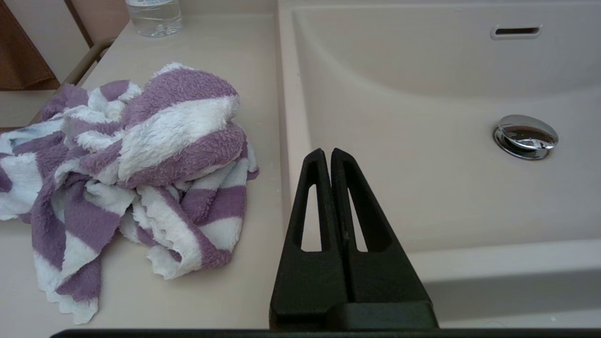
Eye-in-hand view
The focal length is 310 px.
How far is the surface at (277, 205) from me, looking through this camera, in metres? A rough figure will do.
0.23 metres
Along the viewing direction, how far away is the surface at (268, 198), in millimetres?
239 millimetres
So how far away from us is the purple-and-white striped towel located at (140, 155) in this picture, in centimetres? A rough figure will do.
18 centimetres
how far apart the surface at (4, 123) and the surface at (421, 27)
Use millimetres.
778 millimetres
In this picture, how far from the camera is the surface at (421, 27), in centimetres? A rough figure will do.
40 centimetres
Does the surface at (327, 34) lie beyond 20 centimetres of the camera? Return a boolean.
true
